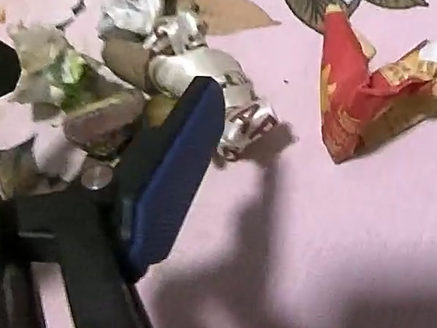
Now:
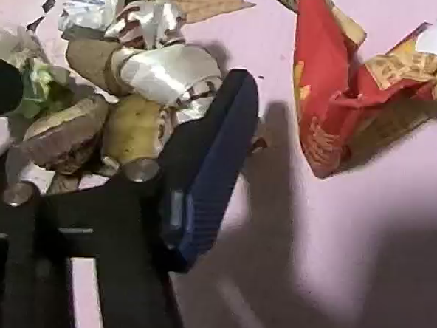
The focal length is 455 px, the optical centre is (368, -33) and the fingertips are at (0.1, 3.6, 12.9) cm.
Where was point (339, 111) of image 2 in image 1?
[363, 99]
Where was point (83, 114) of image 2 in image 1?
[120, 103]
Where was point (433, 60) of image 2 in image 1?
[433, 67]
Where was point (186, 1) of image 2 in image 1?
[217, 15]
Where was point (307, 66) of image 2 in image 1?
[334, 67]
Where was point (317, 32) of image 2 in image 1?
[342, 42]
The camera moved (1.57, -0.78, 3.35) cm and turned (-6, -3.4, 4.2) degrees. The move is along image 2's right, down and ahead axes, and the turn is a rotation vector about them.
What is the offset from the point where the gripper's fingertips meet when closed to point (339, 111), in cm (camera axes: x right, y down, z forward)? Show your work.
In image 1: (363, 99)
Lens distortion: small
With the camera's turn undone = (363, 99) rotated by (6, 3.4, -4.2) degrees = (398, 48)
Parallax in y = 48 − 111 = -63 px
Pixels from centre = 48 − (-33) = 81 px
Depth = (focal length × move down − pixels from centre × move ahead) / parallax = (455 × (-0.78) − 81 × 3.35) / (-63) = (-354.9 − 271.35) / (-63) = -626.25 / (-63) = 9.9 cm
Right of the camera ≈ -0.7 cm
Down from the camera ≈ 3.3 cm
From the fingertips = (right, down, depth) − fingertips = (-0.7, 3.3, 9.9) − (0.1, 3.6, 12.9) = (-0.8, -0.3, -3.0) cm
Would the fingertips close on that exact spot? maybe
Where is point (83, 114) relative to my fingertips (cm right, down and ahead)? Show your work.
In image 1: (120, 103)
Lens distortion: too large to triangulate
Depth ≈ 12.3 cm
Right of the camera ≈ -9.4 cm
Down from the camera ≈ 4.9 cm
From the fingertips = (right, down, depth) − fingertips = (-9.4, 4.9, 12.3) − (0.1, 3.6, 12.9) = (-9.5, 1.3, -0.6) cm
Would the fingertips close on that exact spot? no
